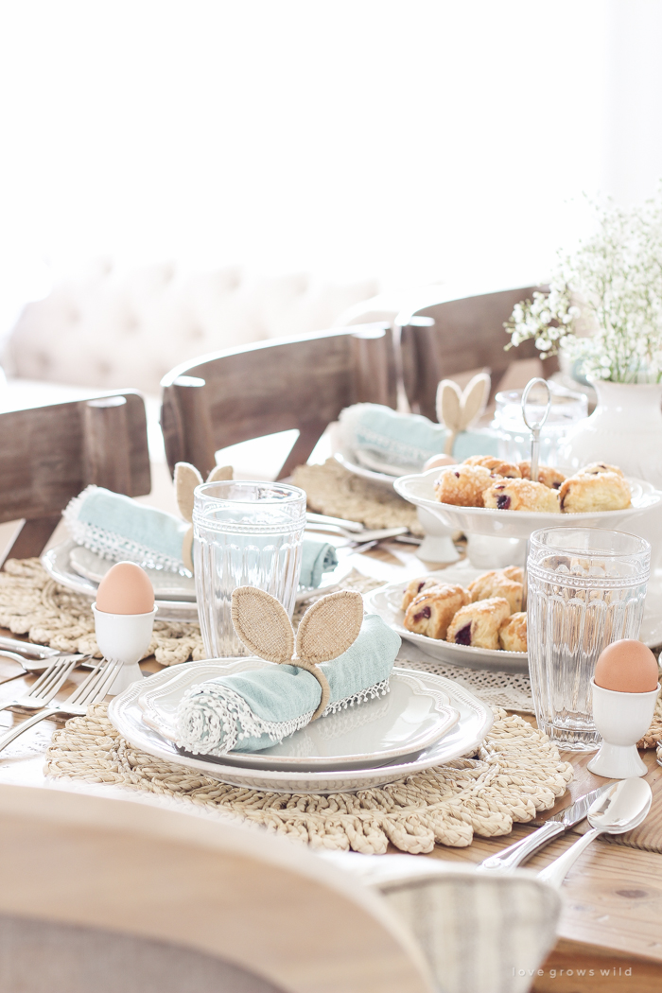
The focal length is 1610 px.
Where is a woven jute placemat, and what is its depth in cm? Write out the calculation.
Position in the image: (346, 815)
Endpoints: (44, 772), (553, 799)
Apparent span = sqrt((553 - 44)^2 + (799 - 772)^2) = 510 px
Actual span: about 34.3 cm
Distance = focal length * actual span / apparent span = 1610 * 34.3 / 510 = 108.3 cm
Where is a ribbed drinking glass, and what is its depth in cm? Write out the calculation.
Position in the image: (579, 620)
Endpoints: (557, 741), (597, 530)
Apparent span = sqrt((597 - 557)^2 + (741 - 530)^2) = 215 px
Actual span: about 16.1 cm
Distance = focal length * actual span / apparent span = 1610 * 16.1 / 215 = 120.6 cm
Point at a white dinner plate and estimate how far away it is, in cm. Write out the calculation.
Position in the image: (322, 778)
Endpoints: (114, 725), (478, 742)
Apparent span = sqrt((478 - 114)^2 + (742 - 725)^2) = 364 px
Actual span: about 24.6 cm
Distance = focal length * actual span / apparent span = 1610 * 24.6 / 364 = 108.8 cm
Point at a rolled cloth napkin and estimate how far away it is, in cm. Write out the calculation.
Position in the image: (155, 535)
Endpoints: (63, 515), (332, 569)
Apparent span = sqrt((332 - 63)^2 + (569 - 515)^2) = 274 px
Actual span: about 25.9 cm
Distance = focal length * actual span / apparent span = 1610 * 25.9 / 274 = 152.2 cm
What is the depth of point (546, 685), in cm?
120.2
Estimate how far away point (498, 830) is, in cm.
105.0
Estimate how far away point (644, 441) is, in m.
1.496
